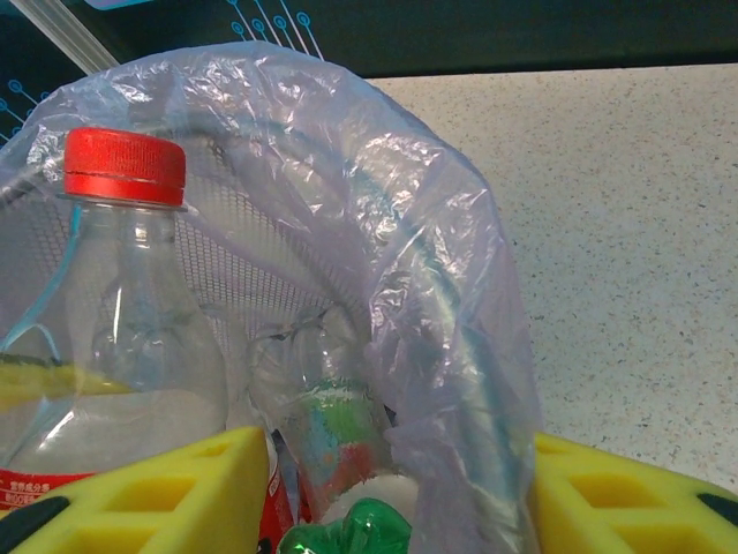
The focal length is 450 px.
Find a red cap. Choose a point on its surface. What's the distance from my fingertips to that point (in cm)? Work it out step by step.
Where the fingertips would meet: pixel (377, 449), depth: about 9.3 cm
Red cap: pixel (111, 164), depth: about 10.8 cm
Ahead = object depth - fingertip depth = 10.8 - 9.3 = 1.5 cm
Right of the fingertips: about -6.4 cm
Down from the fingertips: about -6.3 cm
Straight-line distance = sqrt(ahead^2 + right^2 + down^2) = sqrt(1.5^2 + (-6.4)^2 + (-6.3)^2) = 9.1 cm
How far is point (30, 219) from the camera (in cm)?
16.9
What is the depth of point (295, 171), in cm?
11.3
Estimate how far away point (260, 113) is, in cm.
11.7
